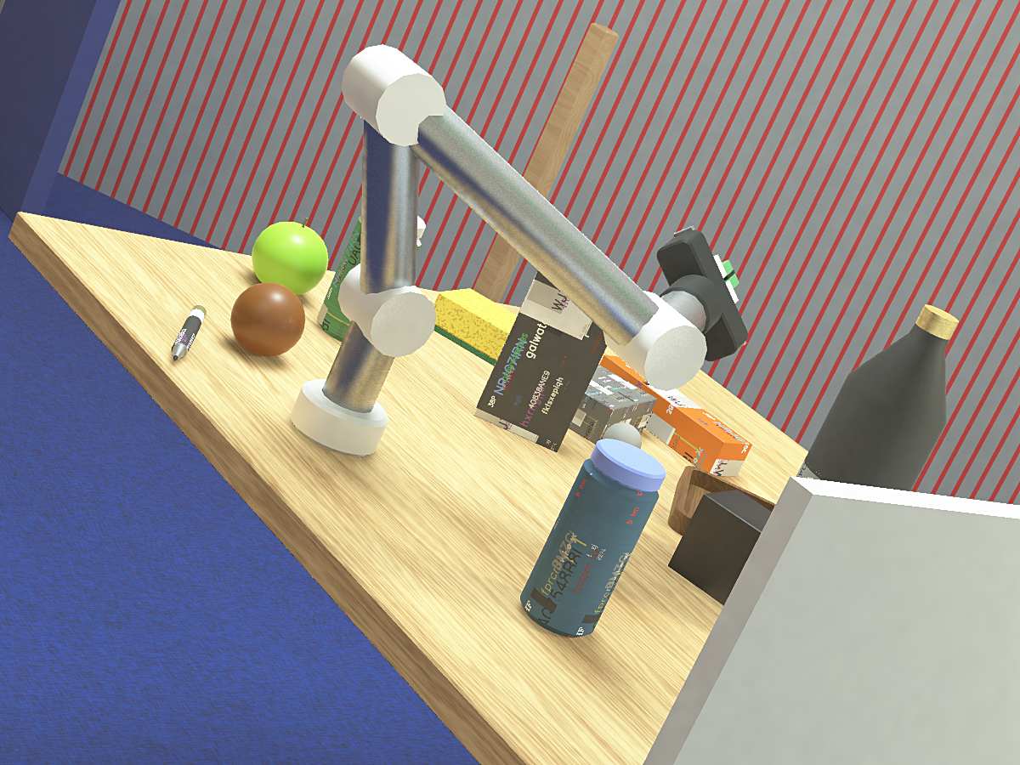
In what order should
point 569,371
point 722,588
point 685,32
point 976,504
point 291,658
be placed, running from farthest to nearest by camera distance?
point 685,32 → point 291,658 → point 569,371 → point 722,588 → point 976,504

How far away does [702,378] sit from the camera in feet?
7.71

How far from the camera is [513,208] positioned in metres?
1.55

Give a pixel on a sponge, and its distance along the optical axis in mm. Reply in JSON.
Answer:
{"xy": [473, 322], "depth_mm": 2047}

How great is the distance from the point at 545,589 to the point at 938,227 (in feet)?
9.76

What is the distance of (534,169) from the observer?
3.33 m

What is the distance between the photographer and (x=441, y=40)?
14.200 feet

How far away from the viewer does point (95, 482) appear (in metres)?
3.11

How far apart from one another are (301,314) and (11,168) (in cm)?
253.2

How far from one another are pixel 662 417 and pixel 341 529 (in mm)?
629

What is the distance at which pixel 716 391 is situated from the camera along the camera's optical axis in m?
2.32

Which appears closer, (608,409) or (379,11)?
(608,409)

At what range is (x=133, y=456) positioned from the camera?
3.26 m

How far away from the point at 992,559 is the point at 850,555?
14.5 centimetres

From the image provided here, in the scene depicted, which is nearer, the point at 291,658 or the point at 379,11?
the point at 291,658

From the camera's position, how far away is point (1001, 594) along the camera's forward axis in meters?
1.30

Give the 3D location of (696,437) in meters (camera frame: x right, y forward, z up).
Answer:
(0.191, 2.018, -0.056)

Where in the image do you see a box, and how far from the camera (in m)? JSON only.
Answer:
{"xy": [719, 541], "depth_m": 1.686}

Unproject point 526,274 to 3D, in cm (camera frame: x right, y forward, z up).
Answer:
(3.7, 443.0, 24.2)
